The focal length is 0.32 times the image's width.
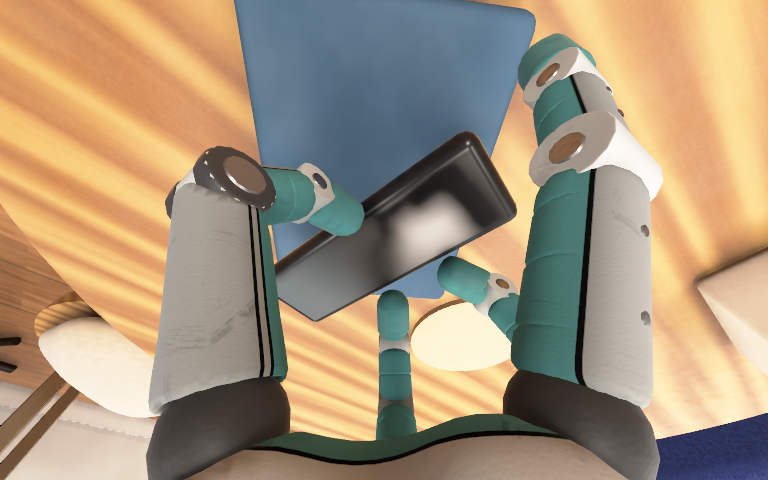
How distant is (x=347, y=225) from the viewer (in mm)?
108

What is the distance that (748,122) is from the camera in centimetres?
18.2

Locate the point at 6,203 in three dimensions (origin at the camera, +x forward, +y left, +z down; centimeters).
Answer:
(21.7, 30.5, -3.0)

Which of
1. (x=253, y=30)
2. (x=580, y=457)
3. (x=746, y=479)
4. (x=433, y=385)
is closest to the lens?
(x=580, y=457)

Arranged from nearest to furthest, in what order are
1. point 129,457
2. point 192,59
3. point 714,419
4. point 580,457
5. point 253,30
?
point 580,457 < point 253,30 < point 192,59 < point 714,419 < point 129,457

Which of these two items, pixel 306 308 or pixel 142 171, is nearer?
pixel 306 308

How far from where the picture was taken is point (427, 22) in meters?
0.130

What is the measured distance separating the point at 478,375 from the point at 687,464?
124.9 centimetres

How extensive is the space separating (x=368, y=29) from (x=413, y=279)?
0.568 feet

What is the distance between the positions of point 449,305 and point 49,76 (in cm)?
34.4

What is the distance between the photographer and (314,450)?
1.51 inches

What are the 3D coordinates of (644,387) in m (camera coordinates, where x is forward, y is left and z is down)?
(0.037, -0.035, 0.020)

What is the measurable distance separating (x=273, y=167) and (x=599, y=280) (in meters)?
0.081

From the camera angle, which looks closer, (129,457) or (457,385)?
(457,385)

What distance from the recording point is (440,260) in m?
0.219

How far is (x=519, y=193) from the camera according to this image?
0.213 m

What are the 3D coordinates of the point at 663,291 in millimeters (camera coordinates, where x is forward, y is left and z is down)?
(279, -290, 53)

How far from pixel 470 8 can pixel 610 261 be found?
14.3 cm

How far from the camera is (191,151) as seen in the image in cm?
19.3

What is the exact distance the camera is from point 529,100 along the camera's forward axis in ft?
0.254

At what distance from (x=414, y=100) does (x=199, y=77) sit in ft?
0.438

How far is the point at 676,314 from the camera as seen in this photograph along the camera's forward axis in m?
0.301

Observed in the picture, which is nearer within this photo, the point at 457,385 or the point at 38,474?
the point at 457,385
